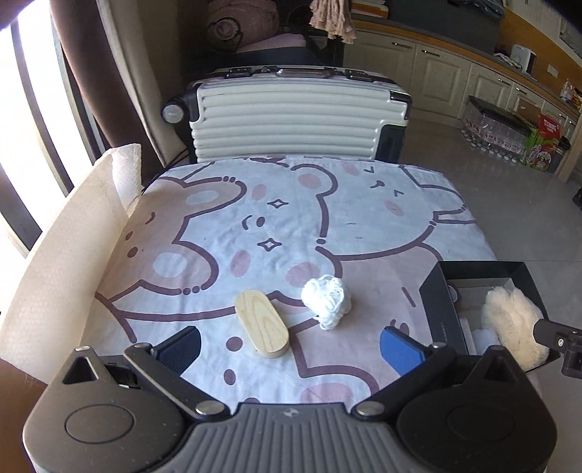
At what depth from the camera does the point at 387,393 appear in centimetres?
6.6

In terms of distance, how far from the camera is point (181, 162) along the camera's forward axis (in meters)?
0.605

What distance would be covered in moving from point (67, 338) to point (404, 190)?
0.681 m

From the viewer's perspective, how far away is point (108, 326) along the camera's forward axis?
34.3cm

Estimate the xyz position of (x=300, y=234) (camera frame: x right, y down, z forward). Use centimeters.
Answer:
(1.7, -4.9, 44.2)

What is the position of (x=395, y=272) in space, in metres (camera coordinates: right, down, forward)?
(0.162, 0.012, 0.396)

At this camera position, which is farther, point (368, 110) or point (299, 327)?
point (368, 110)

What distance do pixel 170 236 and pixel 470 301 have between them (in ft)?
1.703

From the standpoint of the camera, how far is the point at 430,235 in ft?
1.465

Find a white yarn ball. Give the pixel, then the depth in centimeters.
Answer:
[326, 302], 31.9 centimeters

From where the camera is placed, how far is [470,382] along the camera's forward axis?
6.3cm

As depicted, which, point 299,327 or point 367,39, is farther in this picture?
point 367,39

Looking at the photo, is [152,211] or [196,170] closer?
[152,211]

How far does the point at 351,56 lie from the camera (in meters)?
1.007

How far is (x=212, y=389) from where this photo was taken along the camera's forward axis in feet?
0.959

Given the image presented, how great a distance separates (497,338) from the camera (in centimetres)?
28.4

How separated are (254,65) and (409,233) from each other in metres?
0.592

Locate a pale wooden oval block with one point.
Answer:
(263, 328)

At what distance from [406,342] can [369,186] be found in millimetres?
478
